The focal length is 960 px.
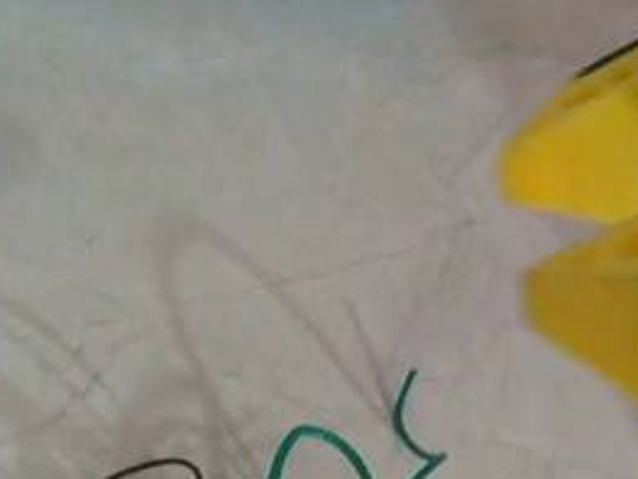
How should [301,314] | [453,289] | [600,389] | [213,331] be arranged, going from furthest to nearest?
[600,389]
[453,289]
[301,314]
[213,331]

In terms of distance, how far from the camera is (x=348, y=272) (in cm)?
34.5

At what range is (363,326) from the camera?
341mm

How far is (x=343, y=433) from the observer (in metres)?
0.321

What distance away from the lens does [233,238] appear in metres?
0.323

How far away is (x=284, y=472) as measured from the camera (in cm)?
30.4

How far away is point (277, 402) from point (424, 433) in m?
0.061

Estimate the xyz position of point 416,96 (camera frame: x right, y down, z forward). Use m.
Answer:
(0.040, -0.057, 0.394)

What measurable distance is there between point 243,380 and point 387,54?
0.153 m

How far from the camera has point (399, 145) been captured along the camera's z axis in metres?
0.380

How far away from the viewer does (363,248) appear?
35.2 cm

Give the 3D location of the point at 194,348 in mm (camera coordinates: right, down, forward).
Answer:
(-37, 34, 301)

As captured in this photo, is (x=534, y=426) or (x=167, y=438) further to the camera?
(x=534, y=426)

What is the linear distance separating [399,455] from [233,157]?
0.383 ft

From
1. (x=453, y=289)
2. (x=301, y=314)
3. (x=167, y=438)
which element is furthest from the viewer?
(x=453, y=289)

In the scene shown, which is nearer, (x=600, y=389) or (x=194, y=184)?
(x=194, y=184)

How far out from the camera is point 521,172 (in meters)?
0.247

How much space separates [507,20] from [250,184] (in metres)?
0.175

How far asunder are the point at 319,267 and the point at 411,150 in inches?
2.86

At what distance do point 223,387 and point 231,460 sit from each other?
23mm

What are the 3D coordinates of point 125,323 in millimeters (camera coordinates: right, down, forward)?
(-56, 25, 292)

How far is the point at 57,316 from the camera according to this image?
0.281m
